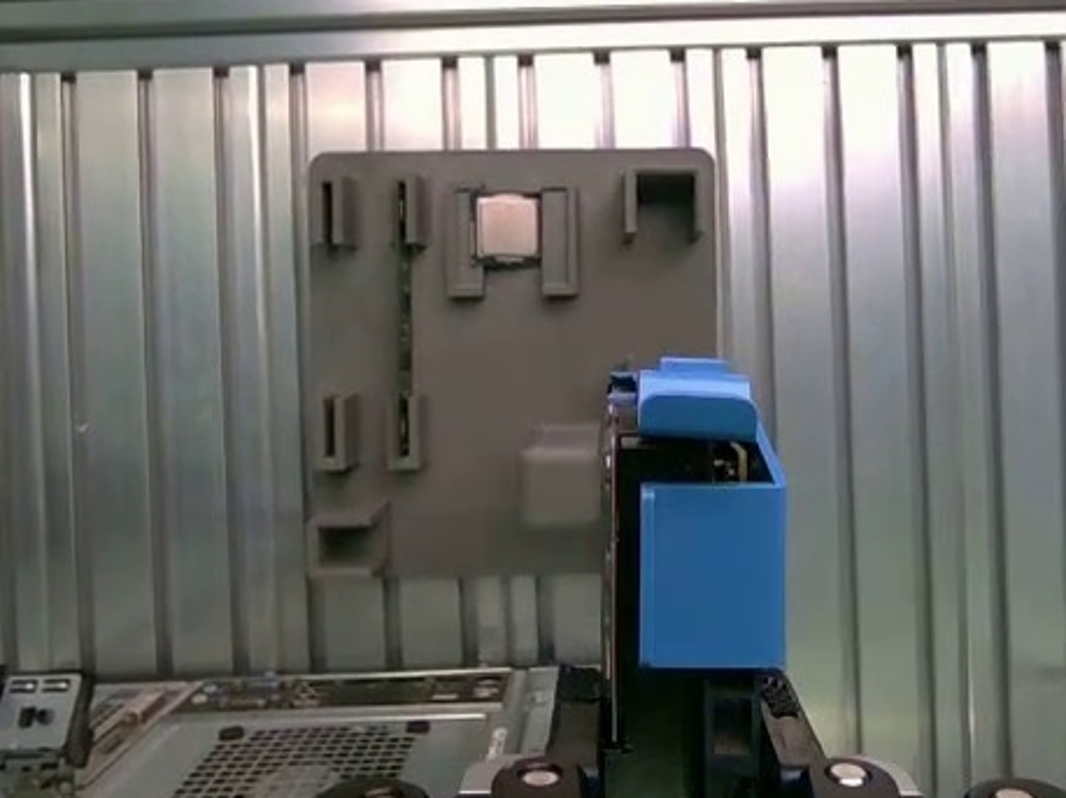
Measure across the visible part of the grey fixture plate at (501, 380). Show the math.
Real size ≈ 21.6 cm
Opposite edges: (504, 152), (510, 575)
Size in the image = √((510 − 504)² + (575 − 152)²) = 423 px
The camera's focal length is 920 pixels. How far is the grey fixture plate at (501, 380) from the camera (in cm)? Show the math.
Depth = focal length × real size ÷ size in the image = 920 × 21.6 ÷ 423 = 47.0 cm
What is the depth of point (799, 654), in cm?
47.8
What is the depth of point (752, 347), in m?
0.479
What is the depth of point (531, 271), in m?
0.467
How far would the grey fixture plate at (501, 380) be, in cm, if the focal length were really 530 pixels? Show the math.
Depth = focal length × real size ÷ size in the image = 530 × 21.6 ÷ 423 = 27.1 cm
